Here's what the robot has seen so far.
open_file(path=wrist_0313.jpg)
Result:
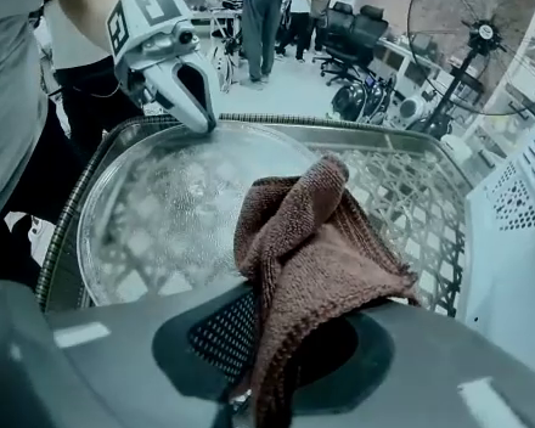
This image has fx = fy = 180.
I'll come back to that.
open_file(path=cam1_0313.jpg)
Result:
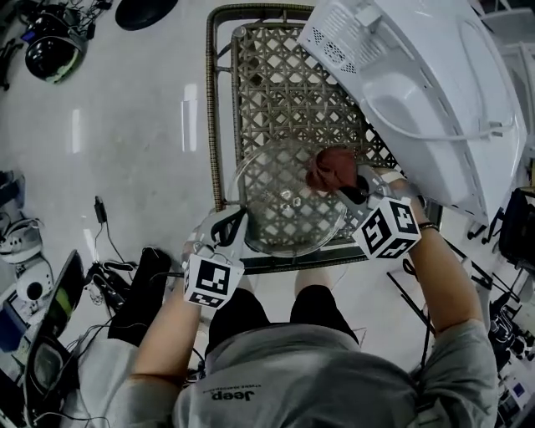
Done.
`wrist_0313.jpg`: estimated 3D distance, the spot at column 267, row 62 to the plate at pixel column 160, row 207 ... 2.219m
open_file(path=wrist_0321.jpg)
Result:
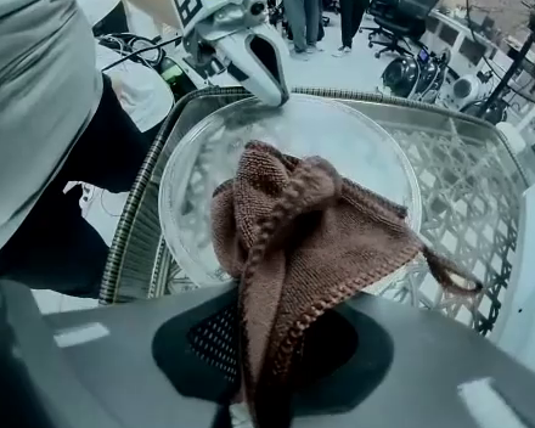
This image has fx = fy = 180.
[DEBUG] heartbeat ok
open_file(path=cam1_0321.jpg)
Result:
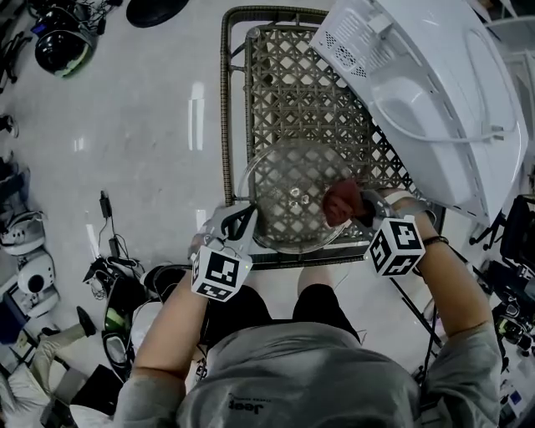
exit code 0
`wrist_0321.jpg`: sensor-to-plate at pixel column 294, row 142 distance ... 0.212m
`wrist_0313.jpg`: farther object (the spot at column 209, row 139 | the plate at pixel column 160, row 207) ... the spot at column 209, row 139
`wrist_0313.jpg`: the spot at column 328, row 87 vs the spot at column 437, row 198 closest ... the spot at column 437, row 198
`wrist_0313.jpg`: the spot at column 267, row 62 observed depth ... 1.633m
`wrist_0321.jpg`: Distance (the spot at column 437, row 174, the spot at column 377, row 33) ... 3.372m
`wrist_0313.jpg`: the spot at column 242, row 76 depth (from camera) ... 1.753m
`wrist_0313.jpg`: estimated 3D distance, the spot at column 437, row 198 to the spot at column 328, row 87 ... 2.301m
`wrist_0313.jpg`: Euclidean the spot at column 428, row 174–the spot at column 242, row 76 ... 2.213m
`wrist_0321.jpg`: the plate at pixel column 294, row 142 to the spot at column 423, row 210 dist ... 0.173m
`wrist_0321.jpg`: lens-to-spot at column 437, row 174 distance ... 0.173m
